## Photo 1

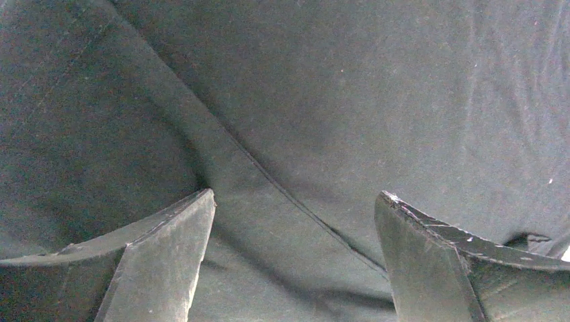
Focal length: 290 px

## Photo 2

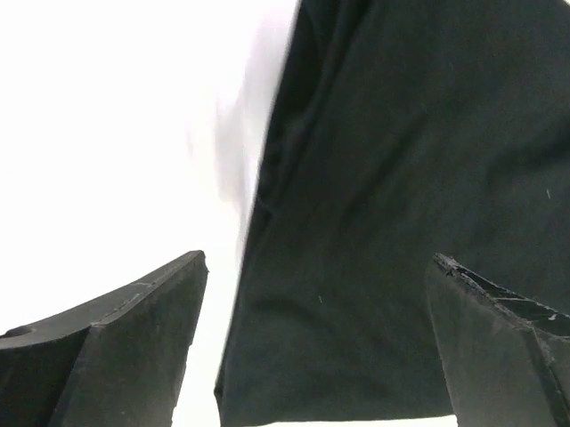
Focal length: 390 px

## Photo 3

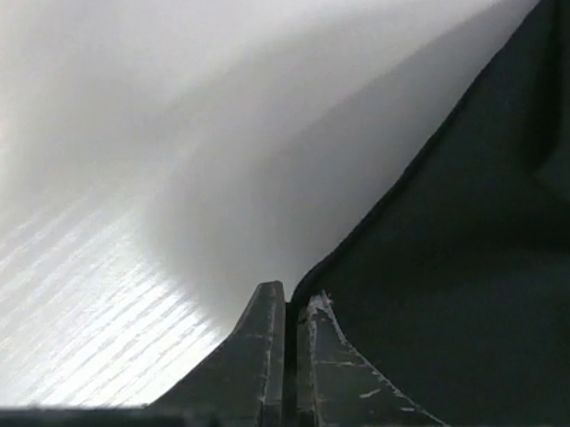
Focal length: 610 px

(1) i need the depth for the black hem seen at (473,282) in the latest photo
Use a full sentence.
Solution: The estimated depth of the black hem seen at (473,282) in the latest photo from the camera is 224 mm.
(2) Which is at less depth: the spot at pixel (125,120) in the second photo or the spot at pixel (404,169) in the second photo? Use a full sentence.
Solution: Of the spot at pixel (125,120) in the second photo and the spot at pixel (404,169) in the second photo, the lower depth value goes to the spot at pixel (125,120) in the second photo.
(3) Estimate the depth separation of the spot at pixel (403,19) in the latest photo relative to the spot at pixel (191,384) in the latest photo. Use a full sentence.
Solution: The depth gap between the spot at pixel (191,384) in the latest photo and the farther spot at pixel (403,19) in the latest photo is 119 mm.
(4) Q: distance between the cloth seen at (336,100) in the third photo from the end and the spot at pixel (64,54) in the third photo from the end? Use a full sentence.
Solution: The direct distance between the cloth seen at (336,100) in the third photo from the end and the spot at pixel (64,54) in the third photo from the end works out to 122 mm.
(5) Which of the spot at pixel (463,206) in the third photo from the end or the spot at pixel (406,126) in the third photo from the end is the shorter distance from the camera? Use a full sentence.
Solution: For the spot at pixel (463,206) in the third photo from the end versus the spot at pixel (406,126) in the third photo from the end, closer to the camera is the spot at pixel (406,126) in the third photo from the end.
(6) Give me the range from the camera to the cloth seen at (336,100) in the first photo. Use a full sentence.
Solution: The estimated depth of the cloth seen at (336,100) in the first photo from the camera is 162 mm.
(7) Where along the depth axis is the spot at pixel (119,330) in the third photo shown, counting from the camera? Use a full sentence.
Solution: The distance between the lens and the spot at pixel (119,330) in the third photo shown is 196 mm.
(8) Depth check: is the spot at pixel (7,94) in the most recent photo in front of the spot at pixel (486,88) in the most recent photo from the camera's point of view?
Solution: yes
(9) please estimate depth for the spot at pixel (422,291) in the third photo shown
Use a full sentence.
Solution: The spot at pixel (422,291) in the third photo shown has a depth from the camera of 221 mm.
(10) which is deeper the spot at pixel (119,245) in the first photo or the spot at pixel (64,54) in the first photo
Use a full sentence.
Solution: Of the spot at pixel (119,245) in the first photo and the spot at pixel (64,54) in the first photo, the one farther from the camera is the spot at pixel (64,54) in the first photo.
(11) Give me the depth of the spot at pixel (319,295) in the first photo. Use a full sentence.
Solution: The camera is separated from the spot at pixel (319,295) in the first photo by 234 mm.
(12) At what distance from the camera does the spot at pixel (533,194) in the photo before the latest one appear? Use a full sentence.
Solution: The depth of the spot at pixel (533,194) in the photo before the latest one is 219 mm.
